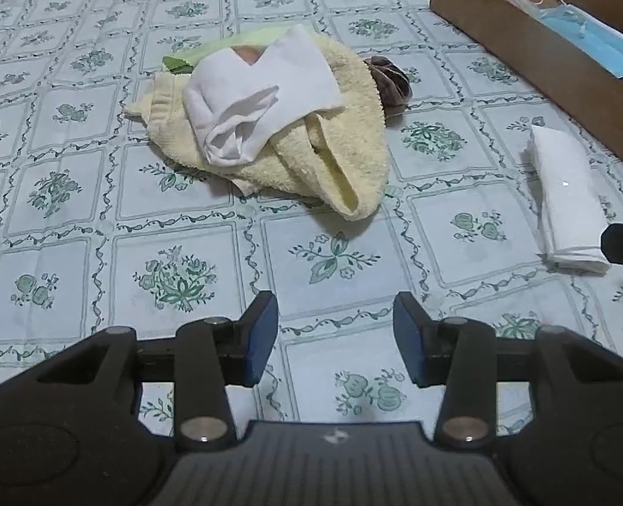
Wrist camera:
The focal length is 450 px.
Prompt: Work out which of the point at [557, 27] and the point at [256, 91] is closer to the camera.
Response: the point at [256, 91]

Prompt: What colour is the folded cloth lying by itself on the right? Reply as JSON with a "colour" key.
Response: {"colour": "white"}

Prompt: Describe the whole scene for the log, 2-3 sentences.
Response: A dark two-fingered gripper is open above a surface covered with a floral, grid-patterned cloth. A crumpled pile of cloths sits ahead of it, and a folded cloth lies off to the right. Part of a brown box with something light blue inside shows in the top right corner.

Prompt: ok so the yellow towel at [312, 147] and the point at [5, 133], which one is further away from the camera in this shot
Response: the point at [5, 133]

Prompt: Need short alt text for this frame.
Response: Gripper over cloths on patterned tablecloth

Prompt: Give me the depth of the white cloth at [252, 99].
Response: about 28.0cm

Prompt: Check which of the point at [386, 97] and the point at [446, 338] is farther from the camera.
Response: the point at [386, 97]

